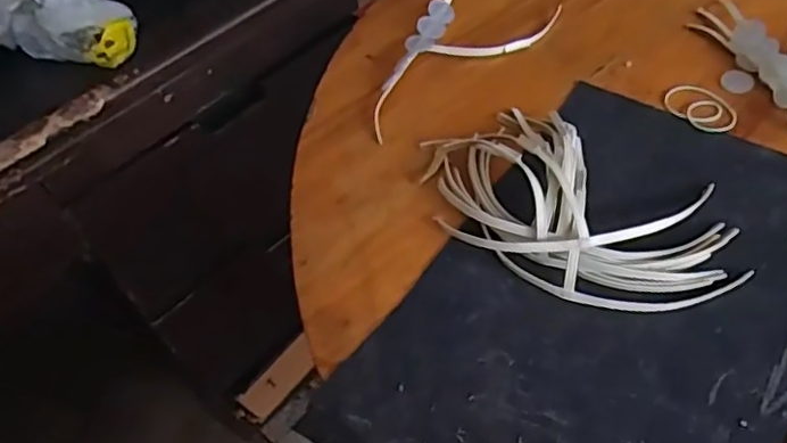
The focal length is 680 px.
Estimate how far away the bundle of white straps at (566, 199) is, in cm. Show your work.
Edges: (422, 142), (740, 285)
Real size ≈ 23.3 cm
Size in pixels = √((740 - 422)² + (285 - 142)²) = 349 px
Distance from the camera = focal length · real size / size in pixels = 680 · 23.3 / 349 = 45.4 cm
